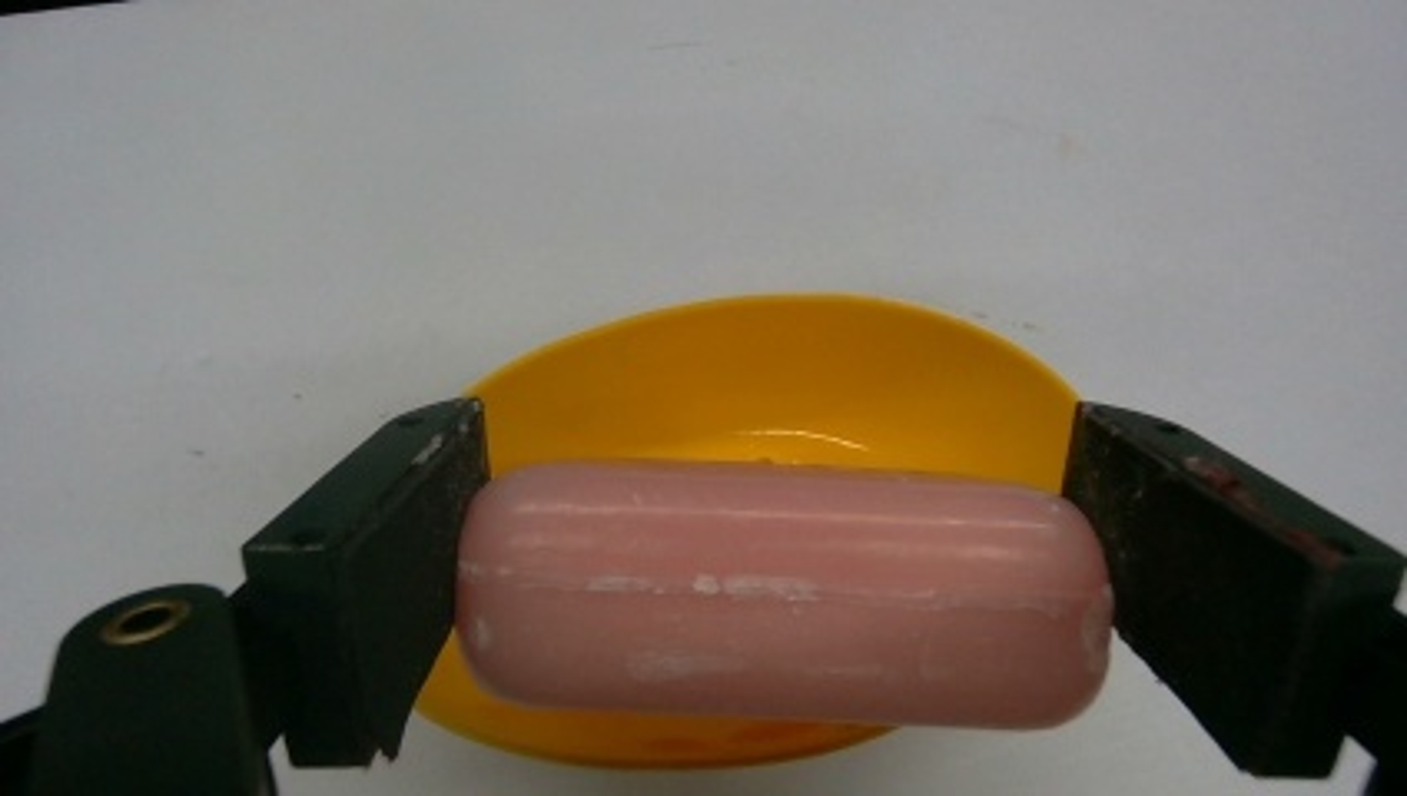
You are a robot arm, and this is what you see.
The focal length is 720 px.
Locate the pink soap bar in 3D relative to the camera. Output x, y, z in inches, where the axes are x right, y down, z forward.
0.1, 0.8, 3.0

